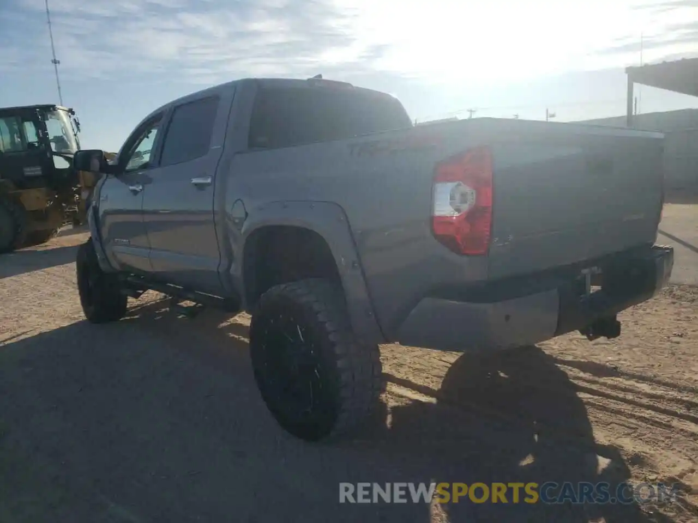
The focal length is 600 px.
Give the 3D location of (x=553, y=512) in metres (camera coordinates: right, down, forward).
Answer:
(0.85, 1.04, 2.48)

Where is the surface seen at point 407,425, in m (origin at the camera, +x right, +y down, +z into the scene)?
(0.33, 0.91, 3.33)

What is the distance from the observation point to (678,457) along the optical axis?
9.18 feet

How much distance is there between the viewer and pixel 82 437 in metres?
3.41

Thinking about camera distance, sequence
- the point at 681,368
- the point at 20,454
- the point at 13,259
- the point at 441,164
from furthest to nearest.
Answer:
the point at 13,259 > the point at 681,368 > the point at 20,454 > the point at 441,164

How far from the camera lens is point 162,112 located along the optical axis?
15.7ft

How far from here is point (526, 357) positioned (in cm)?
422

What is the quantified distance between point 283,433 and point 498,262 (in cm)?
163

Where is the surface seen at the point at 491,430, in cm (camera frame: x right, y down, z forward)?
(76, 90, 319)

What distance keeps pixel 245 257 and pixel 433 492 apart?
1657 millimetres

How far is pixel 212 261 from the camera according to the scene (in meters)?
3.86

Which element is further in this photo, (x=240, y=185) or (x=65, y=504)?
(x=240, y=185)

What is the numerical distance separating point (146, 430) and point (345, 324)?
4.66ft

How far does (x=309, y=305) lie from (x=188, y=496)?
3.40 feet

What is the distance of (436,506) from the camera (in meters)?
2.56

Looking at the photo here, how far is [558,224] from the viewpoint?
270 cm

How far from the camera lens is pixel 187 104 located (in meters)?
4.44

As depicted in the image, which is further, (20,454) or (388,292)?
(20,454)

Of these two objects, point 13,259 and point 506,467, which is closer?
point 506,467

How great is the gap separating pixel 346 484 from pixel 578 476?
3.47ft

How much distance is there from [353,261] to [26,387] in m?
2.88

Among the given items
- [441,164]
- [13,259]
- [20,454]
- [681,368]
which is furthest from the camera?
[13,259]

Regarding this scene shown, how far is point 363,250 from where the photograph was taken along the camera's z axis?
8.97ft
